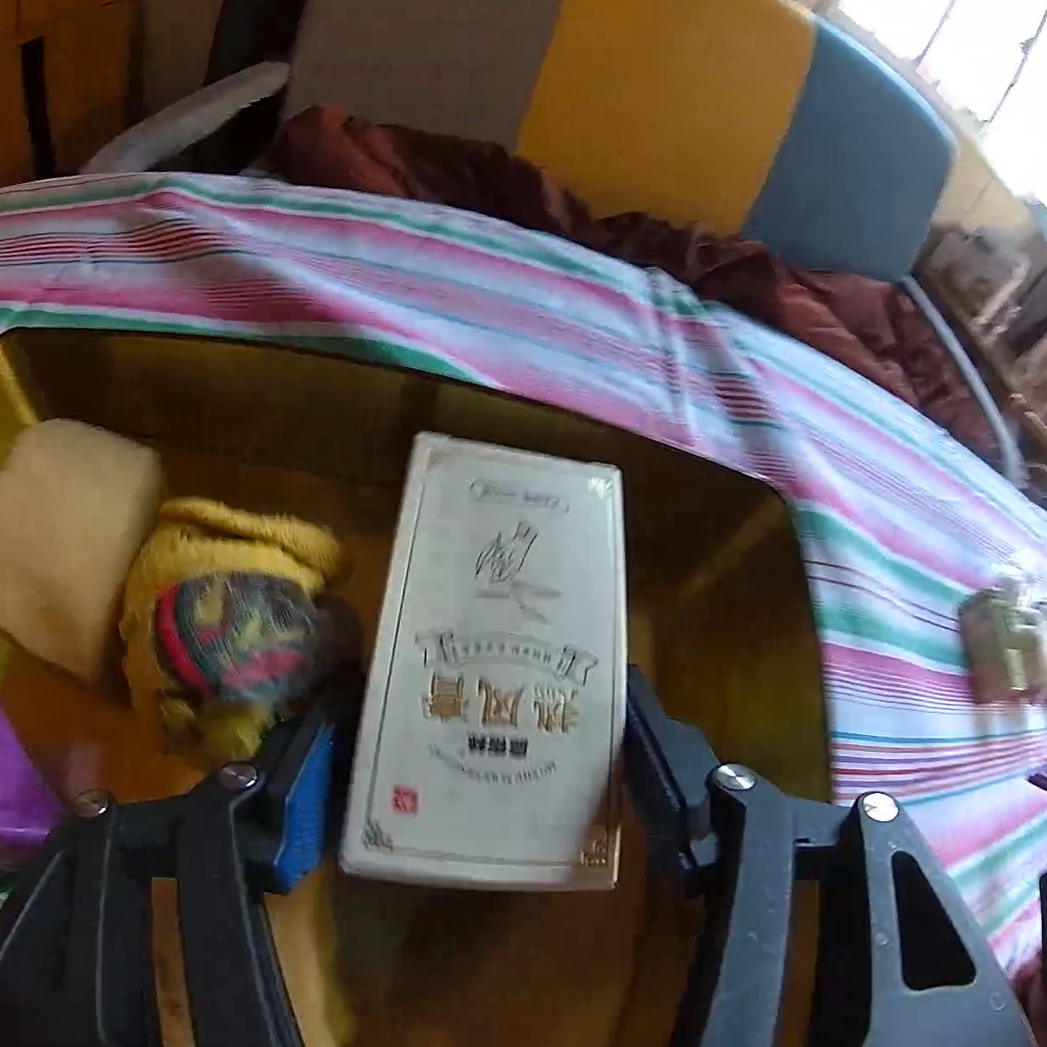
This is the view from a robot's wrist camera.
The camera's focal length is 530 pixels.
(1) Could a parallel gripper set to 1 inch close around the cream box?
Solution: Nope
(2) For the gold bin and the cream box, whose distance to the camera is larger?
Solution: The gold bin
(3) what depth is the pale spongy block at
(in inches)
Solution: 4.1 inches
